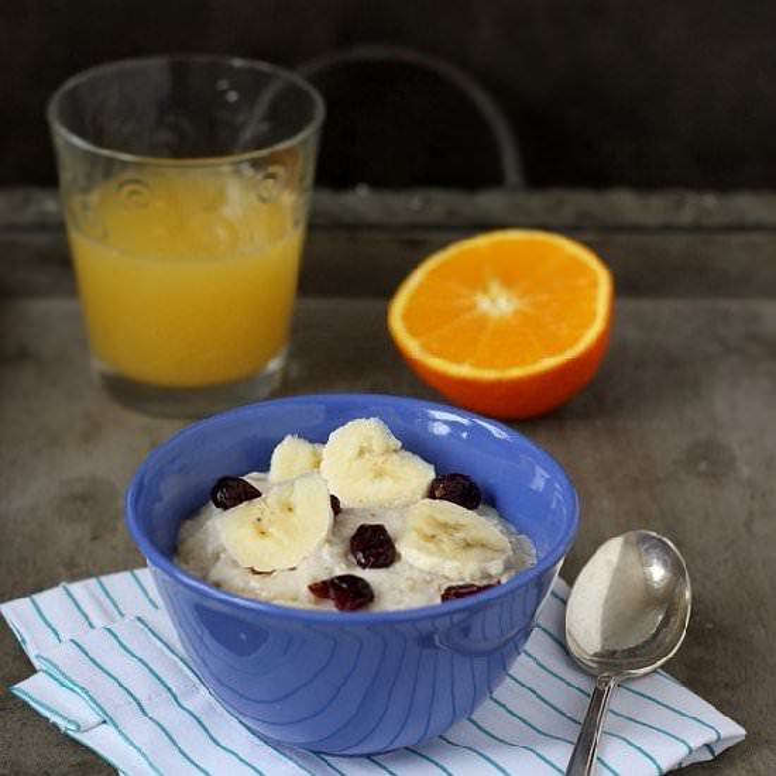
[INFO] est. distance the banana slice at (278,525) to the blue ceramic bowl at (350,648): 48mm
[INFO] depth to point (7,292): 953mm
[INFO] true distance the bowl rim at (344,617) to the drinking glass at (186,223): 272mm
